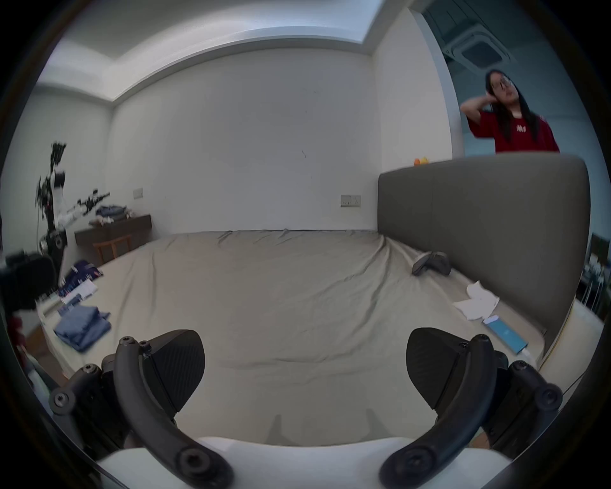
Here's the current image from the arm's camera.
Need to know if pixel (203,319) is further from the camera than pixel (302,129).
no

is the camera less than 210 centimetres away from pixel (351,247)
yes

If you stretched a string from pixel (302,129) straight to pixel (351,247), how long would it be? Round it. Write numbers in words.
one hundred three centimetres

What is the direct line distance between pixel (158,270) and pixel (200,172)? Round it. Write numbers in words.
one hundred two centimetres

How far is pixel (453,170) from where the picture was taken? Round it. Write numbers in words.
fifty-five centimetres

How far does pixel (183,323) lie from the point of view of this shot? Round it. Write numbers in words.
thirty-seven centimetres

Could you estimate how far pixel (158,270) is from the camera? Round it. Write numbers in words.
sixty-seven centimetres

